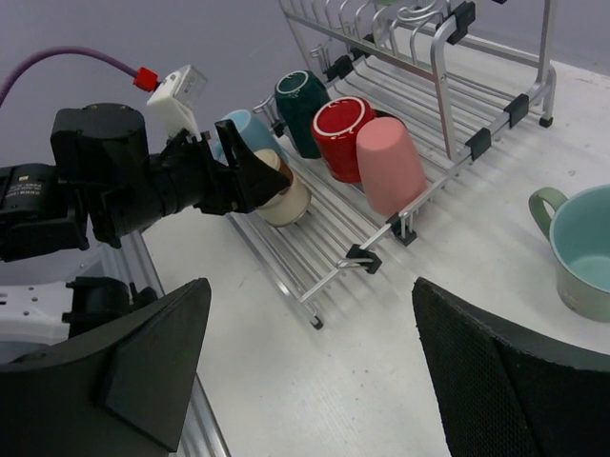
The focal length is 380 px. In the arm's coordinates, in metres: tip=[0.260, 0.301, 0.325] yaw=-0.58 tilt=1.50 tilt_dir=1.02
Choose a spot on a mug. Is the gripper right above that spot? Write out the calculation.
Mug: at (577, 232)
Where the gripper would land: (425, 413)
Error right in the image ~ 0.177 m
Error up in the image ~ 0.136 m
Image right, in the arm's axes = (cos(yaw), sin(yaw)) = (cos(-0.58), sin(-0.58)) = (0.836, -0.548)
Image up, in the arm's axes = (-sin(yaw), cos(yaw)) = (0.548, 0.836)
Move = error right * image right + error up * image up = 0.177 * (0.836, -0.548) + 0.136 * (0.548, 0.836) = (0.223, 0.017) m
New position = tip + move = (0.260, 0.301) + (0.223, 0.017) = (0.483, 0.318) m
Length of the move = sqrt(0.223**2 + 0.017**2) = 0.224 m
Lined up (within 0.02 m)? 0.224 >= 0.02, so no
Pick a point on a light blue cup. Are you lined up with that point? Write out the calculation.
Light blue cup: at (257, 135)
Where the gripper would land: (425, 413)
Error right in the image ~ -0.151 m
Error up in the image ~ 0.343 m
Image right, in the arm's axes = (cos(yaw), sin(yaw)) = (cos(-0.58), sin(-0.58)) = (0.836, -0.548)
Image up, in the arm's axes = (-sin(yaw), cos(yaw)) = (0.548, 0.836)
Move = error right * image right + error up * image up = -0.151 * (0.836, -0.548) + 0.343 * (0.548, 0.836) = (0.062, 0.369) m
New position = tip + move = (0.260, 0.301) + (0.062, 0.369) = (0.322, 0.670) m
Length of the move = sqrt(0.062**2 + 0.369**2) = 0.374 m
Lined up (within 0.02 m)? 0.374 >= 0.02, so no
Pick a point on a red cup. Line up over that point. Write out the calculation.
Red cup: at (339, 119)
Where the gripper would land: (425, 413)
Error right in the image ~ -0.032 m
Error up in the image ~ 0.320 m
Image right, in the arm's axes = (cos(yaw), sin(yaw)) = (cos(-0.58), sin(-0.58)) = (0.836, -0.548)
Image up, in the arm's axes = (-sin(yaw), cos(yaw)) = (0.548, 0.836)
Move = error right * image right + error up * image up = -0.032 * (0.836, -0.548) + 0.320 * (0.548, 0.836) = (0.149, 0.285) m
New position = tip + move = (0.260, 0.301) + (0.149, 0.285) = (0.409, 0.586) m
Length of the move = sqrt(0.149**2 + 0.285**2) = 0.322 m
Lined up already (within 0.02 m)? 0.322 >= 0.02, so no
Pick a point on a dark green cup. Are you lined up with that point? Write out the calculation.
Dark green cup: at (301, 94)
Where the gripper would land: (425, 413)
Error right in the image ~ -0.075 m
Error up in the image ~ 0.368 m
Image right, in the arm's axes = (cos(yaw), sin(yaw)) = (cos(-0.58), sin(-0.58)) = (0.836, -0.548)
Image up, in the arm's axes = (-sin(yaw), cos(yaw)) = (0.548, 0.836)
Move = error right * image right + error up * image up = -0.075 * (0.836, -0.548) + 0.368 * (0.548, 0.836) = (0.139, 0.349) m
New position = tip + move = (0.260, 0.301) + (0.139, 0.349) = (0.399, 0.650) m
Length of the move = sqrt(0.139**2 + 0.349**2) = 0.376 m
Lined up (within 0.02 m)? 0.376 >= 0.02, so no
